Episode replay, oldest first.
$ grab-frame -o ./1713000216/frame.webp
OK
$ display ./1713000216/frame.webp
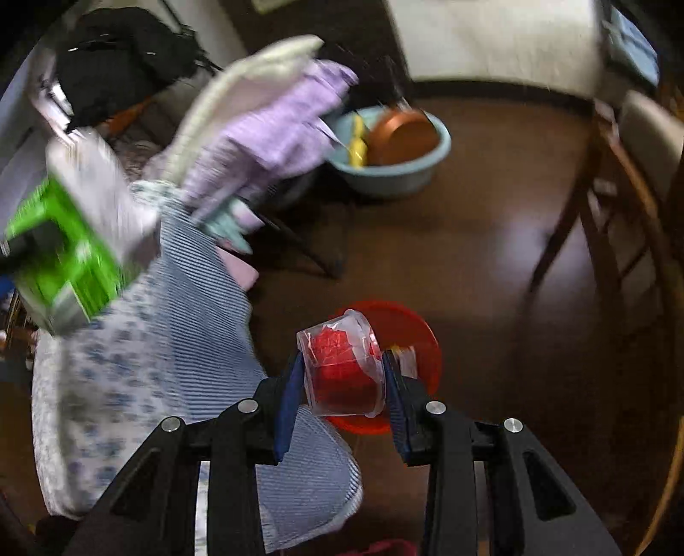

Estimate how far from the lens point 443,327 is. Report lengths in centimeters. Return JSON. {"result_cm": 55.1}
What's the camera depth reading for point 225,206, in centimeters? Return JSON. {"result_cm": 44.5}
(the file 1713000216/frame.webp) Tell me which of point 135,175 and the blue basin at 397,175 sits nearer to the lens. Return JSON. {"result": "blue basin at 397,175"}
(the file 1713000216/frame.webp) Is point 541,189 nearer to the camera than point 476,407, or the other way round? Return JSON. {"result": "point 476,407"}
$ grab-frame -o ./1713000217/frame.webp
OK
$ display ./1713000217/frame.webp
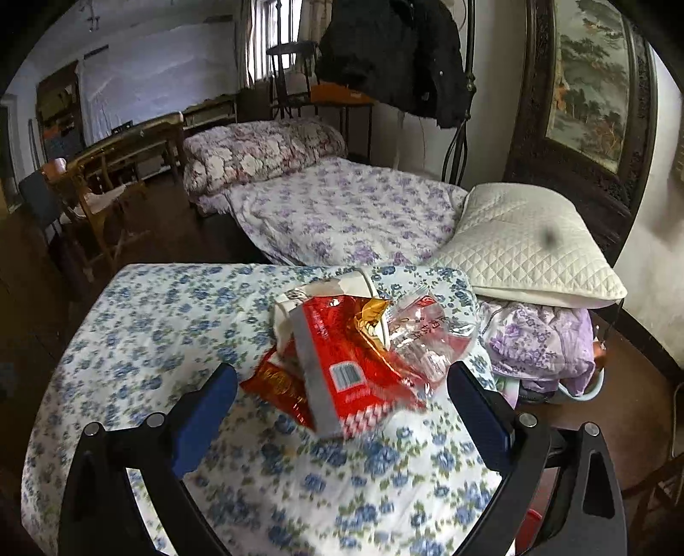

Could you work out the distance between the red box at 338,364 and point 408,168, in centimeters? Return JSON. {"result_cm": 145.5}
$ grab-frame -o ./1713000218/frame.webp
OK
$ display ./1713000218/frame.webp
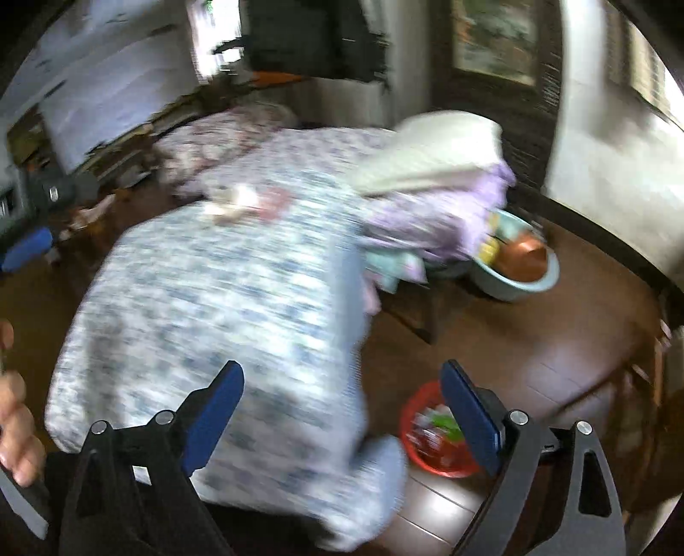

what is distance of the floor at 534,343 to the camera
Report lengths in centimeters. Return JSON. {"result_cm": 69.3}
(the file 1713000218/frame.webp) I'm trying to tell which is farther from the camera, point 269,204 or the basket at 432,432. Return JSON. {"result": "basket at 432,432"}
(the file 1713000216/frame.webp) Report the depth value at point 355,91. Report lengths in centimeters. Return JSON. {"result_cm": 83.7}
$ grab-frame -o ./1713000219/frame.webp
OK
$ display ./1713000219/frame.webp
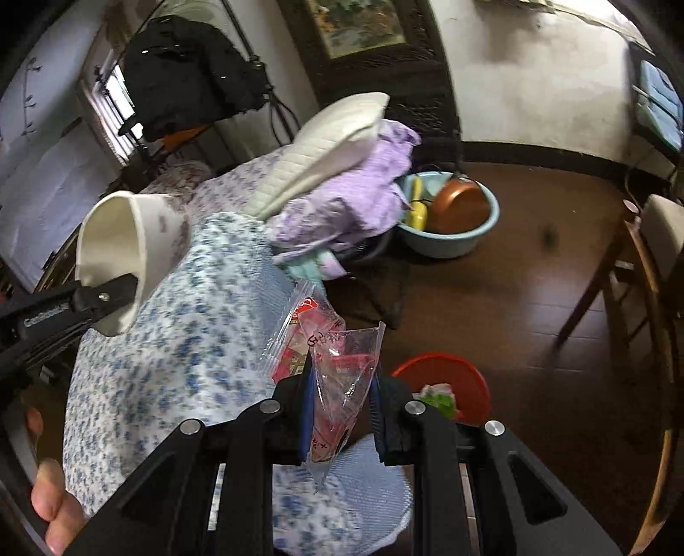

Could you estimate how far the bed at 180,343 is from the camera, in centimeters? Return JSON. {"result_cm": 24.9}
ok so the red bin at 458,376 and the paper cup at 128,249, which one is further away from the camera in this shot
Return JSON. {"result": "red bin"}
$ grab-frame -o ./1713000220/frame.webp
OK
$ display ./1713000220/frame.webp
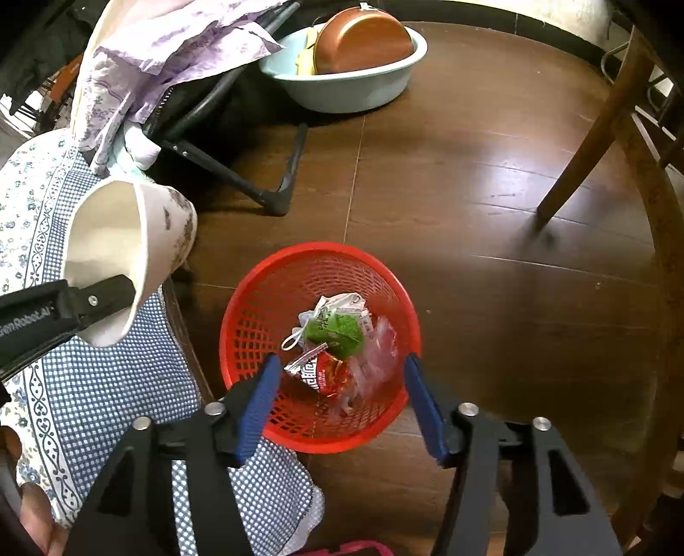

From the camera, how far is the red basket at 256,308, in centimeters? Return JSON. {"result_cm": 30.4}
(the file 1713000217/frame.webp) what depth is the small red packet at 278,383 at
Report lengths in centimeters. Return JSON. {"result_cm": 17.5}
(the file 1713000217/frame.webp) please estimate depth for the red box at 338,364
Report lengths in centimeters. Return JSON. {"result_cm": 12.2}
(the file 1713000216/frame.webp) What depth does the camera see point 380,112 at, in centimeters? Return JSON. {"result_cm": 73.2}
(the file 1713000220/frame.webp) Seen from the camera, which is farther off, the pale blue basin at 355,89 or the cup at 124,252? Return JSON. {"result": "pale blue basin"}
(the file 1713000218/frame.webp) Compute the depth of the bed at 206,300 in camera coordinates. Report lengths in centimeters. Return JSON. {"result_cm": 28.2}
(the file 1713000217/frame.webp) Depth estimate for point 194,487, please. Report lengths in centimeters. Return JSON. {"result_cm": 12.5}
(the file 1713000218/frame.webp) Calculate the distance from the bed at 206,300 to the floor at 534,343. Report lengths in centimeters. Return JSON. {"result_cm": 91.0}
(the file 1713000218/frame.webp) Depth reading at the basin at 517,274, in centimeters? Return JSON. {"result_cm": 71.5}
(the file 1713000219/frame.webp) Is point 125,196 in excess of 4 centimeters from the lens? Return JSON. {"result": true}
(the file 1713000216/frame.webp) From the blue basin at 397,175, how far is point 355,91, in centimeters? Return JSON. {"result_cm": 56.0}
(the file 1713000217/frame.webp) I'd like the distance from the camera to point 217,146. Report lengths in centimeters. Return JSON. {"result_cm": 94.3}
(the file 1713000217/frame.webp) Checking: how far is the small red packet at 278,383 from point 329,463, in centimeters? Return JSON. {"result_cm": 6.7}
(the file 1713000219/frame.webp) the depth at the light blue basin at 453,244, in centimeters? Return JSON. {"result_cm": 73.7}
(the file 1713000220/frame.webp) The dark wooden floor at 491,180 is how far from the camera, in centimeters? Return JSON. {"result_cm": 41.4}
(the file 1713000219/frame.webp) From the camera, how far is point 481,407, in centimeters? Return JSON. {"result_cm": 40.0}
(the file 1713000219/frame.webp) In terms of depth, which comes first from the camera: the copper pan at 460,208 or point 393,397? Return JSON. {"result": "point 393,397"}
